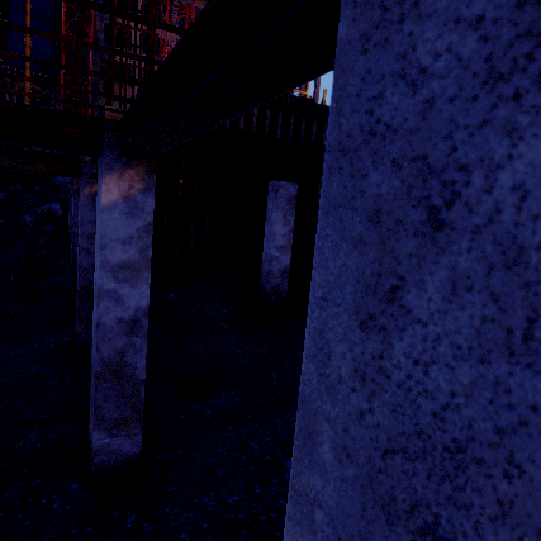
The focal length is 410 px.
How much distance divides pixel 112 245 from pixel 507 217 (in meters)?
4.78

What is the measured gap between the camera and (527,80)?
44 cm

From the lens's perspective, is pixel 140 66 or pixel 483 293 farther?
pixel 140 66

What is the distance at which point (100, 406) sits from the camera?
16.2 ft

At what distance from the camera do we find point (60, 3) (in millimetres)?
40962

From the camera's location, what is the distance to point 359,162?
2.20 feet

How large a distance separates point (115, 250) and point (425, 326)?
4690 mm

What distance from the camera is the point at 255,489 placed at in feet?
14.7

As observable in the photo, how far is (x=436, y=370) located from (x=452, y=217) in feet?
0.64

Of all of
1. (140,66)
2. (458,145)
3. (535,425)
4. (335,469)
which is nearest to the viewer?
(535,425)

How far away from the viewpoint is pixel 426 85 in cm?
56

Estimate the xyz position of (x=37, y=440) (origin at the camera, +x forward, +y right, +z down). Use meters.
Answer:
(5.65, -3.36, 2.45)

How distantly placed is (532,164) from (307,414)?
1.84 feet

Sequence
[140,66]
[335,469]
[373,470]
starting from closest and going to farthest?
[373,470], [335,469], [140,66]

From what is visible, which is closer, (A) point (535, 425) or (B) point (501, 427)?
(A) point (535, 425)

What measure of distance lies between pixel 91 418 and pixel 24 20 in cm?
4696

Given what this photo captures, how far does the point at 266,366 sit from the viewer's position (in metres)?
9.74

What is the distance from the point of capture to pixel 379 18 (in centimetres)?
64

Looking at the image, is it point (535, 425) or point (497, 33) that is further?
point (497, 33)

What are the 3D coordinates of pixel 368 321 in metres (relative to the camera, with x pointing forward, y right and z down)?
(0.64, 0.15, 0.08)

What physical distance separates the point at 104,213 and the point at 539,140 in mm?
4778

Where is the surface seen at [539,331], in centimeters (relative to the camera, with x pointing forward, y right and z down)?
(42, 27, 6)

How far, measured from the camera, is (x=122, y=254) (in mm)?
4792
